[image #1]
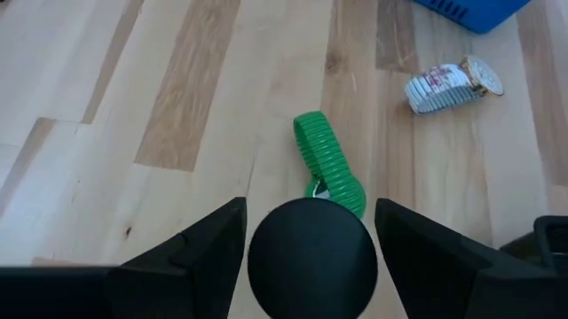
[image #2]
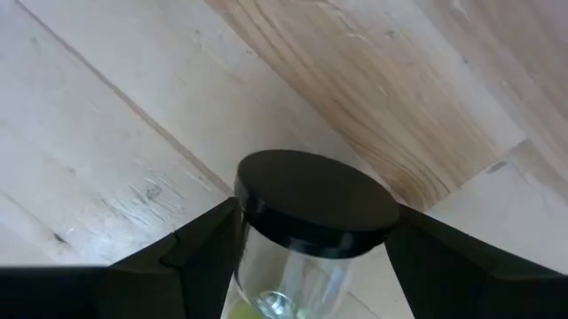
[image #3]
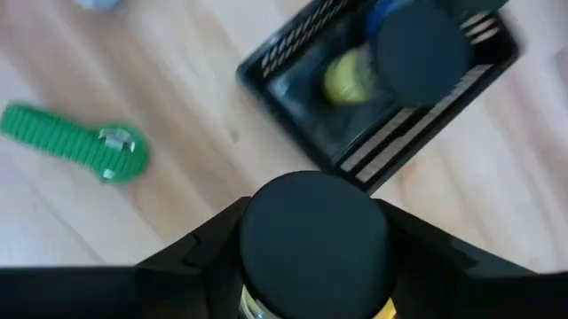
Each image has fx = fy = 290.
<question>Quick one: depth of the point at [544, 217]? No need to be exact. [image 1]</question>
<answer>approx. 152 millimetres</answer>
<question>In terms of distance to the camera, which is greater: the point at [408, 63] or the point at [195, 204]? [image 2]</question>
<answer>the point at [195, 204]</answer>
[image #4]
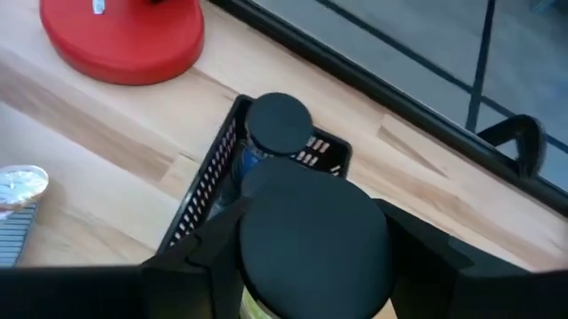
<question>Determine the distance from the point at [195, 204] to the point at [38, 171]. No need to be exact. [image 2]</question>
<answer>approx. 68 millimetres</answer>
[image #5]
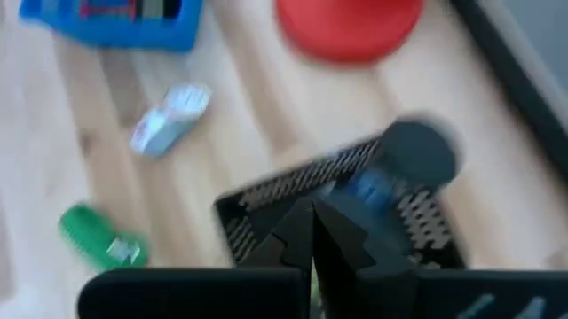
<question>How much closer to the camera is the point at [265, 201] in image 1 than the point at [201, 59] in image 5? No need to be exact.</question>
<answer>89 millimetres</answer>
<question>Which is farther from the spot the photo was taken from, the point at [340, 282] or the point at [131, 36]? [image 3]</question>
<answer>the point at [131, 36]</answer>
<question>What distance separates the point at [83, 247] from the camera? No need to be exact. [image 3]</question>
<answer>approx. 215 millimetres</answer>
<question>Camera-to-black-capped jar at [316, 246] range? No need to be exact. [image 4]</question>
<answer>approx. 77 millimetres</answer>
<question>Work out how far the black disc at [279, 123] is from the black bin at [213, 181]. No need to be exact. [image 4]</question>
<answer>approx. 86 millimetres</answer>
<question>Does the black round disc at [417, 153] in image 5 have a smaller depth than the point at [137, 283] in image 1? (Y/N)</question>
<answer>N</answer>
